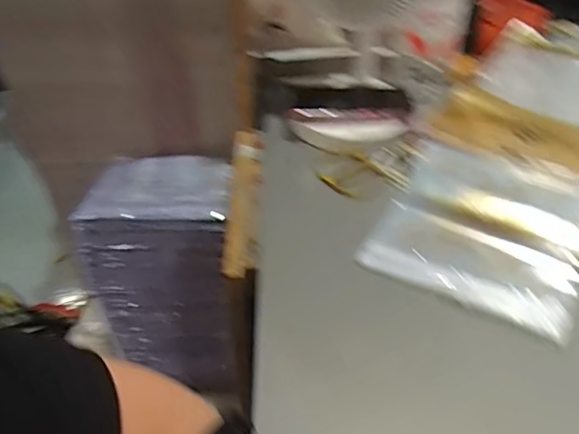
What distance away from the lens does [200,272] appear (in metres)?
0.74

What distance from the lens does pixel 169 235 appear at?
27.24 inches

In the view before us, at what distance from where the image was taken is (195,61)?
2.412ft

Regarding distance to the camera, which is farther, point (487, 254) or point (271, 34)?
point (271, 34)

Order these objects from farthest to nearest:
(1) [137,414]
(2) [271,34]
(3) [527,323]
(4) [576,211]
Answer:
(2) [271,34], (4) [576,211], (3) [527,323], (1) [137,414]

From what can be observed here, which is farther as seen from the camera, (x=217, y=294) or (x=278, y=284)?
(x=217, y=294)

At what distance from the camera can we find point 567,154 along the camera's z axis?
67.8 centimetres

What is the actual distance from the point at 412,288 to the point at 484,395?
13.2cm

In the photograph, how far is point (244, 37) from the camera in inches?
28.98

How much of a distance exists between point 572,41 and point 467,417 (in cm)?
73.1

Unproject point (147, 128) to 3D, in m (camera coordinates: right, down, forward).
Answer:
(-0.211, -0.133, 0.808)

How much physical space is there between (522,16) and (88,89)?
723mm

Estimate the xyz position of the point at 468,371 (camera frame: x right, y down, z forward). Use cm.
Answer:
(18.3, 15.8, 55.4)

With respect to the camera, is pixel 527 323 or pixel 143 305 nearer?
pixel 527 323

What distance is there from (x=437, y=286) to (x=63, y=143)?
617mm

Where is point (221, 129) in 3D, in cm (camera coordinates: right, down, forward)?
(-10.3, -13.2, 82.3)

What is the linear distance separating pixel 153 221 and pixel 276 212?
6.33 inches

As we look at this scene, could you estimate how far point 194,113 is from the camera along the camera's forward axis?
79.6cm

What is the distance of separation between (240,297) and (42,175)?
1.763ft

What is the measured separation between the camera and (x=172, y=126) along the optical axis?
0.81 m

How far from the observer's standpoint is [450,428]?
22.12 inches

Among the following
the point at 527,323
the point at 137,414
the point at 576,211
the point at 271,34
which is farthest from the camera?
the point at 271,34

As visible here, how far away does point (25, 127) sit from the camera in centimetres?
87.6
